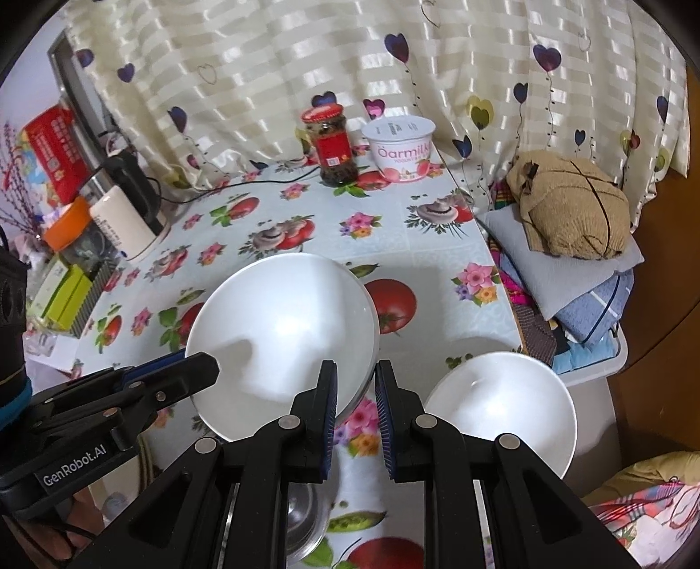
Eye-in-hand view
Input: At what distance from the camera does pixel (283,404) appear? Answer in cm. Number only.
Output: 15.8
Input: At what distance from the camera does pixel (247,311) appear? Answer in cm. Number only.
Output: 17.0
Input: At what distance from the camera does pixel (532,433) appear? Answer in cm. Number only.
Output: 14.6
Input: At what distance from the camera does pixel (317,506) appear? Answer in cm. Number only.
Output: 16.8
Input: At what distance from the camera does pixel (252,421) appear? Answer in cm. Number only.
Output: 13.5
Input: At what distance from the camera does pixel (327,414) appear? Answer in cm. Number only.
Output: 8.4
